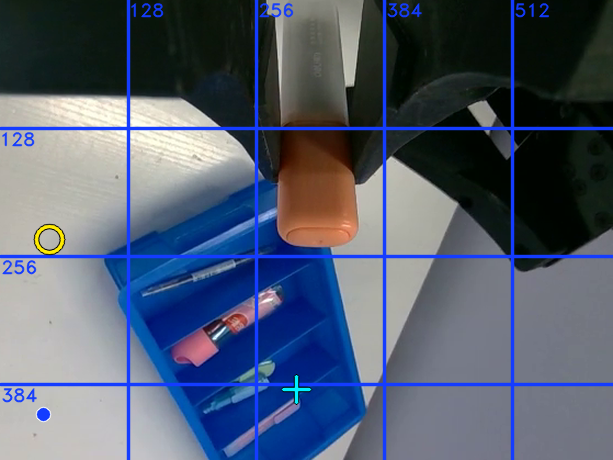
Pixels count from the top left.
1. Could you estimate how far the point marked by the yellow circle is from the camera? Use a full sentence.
The distance from the camera to the point marked by the yellow circle is 36.6 cm.
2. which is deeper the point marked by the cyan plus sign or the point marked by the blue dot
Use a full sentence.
In terms of distance to the camera, between the point marked by the cyan plus sign and the point marked by the blue dot the larger belongs to the point marked by the cyan plus sign.
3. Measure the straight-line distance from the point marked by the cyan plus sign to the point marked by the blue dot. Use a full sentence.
The actual distance between the point marked by the cyan plus sign and the point marked by the blue dot is close to 27.0 cm.
